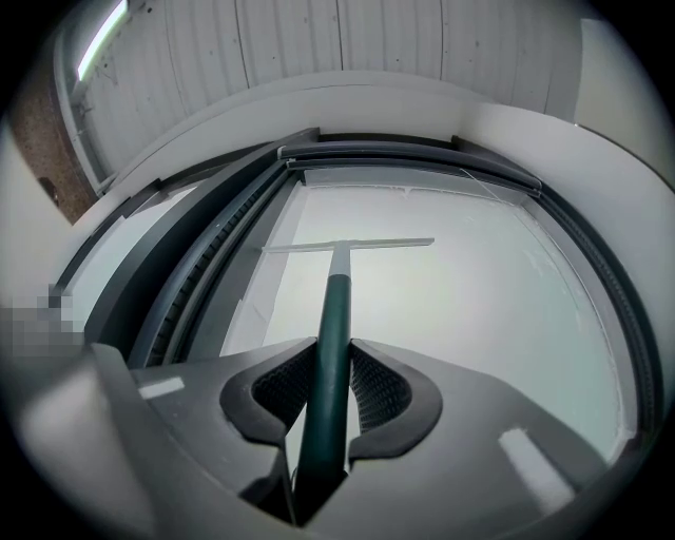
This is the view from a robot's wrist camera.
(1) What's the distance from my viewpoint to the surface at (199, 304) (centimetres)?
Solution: 12.3 cm
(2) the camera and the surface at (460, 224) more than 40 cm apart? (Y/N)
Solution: N
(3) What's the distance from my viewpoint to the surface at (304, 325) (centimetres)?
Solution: 16.9 cm
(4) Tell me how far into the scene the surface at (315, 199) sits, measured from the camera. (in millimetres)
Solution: 351 mm
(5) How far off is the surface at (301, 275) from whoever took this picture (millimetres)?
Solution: 214 mm
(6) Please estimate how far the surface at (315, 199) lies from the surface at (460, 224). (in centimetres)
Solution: 31.9 cm
